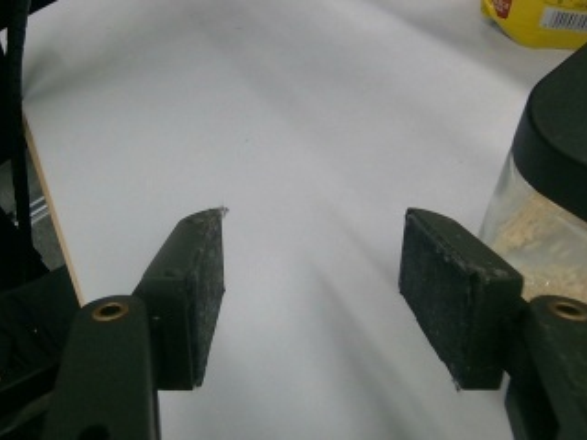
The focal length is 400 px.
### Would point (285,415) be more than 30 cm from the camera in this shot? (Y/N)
N

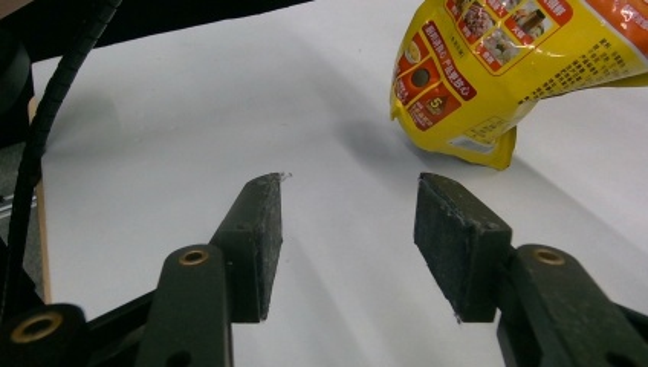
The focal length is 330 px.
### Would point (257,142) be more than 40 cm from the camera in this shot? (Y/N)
N

